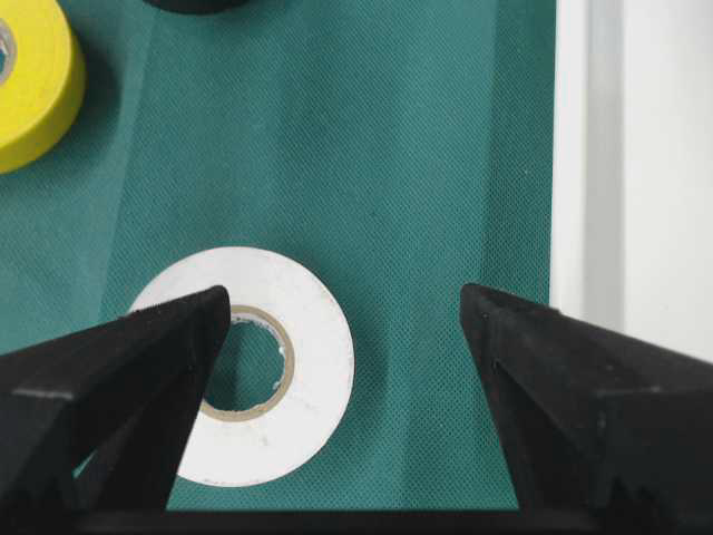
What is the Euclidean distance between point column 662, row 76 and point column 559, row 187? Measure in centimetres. A string stretched from point column 662, row 76 to point column 559, row 187 would measure 9.5 cm.
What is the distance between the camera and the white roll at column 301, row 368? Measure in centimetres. From the lens, the white roll at column 301, row 368 is about 23.2 cm away.
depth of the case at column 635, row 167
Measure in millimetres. The distance between the lens and the case at column 635, row 167 is 275 mm.
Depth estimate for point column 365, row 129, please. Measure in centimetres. Point column 365, row 129 lies at roughly 27.0 cm from the camera.
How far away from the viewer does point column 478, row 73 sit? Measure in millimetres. The estimated depth of point column 478, row 73 from the camera is 279 mm.
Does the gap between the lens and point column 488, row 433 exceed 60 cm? Nope
